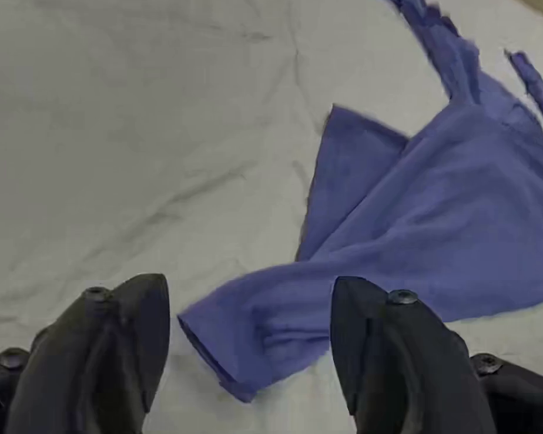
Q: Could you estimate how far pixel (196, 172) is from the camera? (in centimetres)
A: That's 25.3cm.
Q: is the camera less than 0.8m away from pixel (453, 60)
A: yep
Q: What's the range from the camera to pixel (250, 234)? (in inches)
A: Its depth is about 9.7in.
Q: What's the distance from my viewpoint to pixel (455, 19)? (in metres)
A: Around 0.514m.
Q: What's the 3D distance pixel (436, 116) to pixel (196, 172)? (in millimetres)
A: ~285mm
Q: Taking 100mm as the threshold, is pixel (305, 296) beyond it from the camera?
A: yep
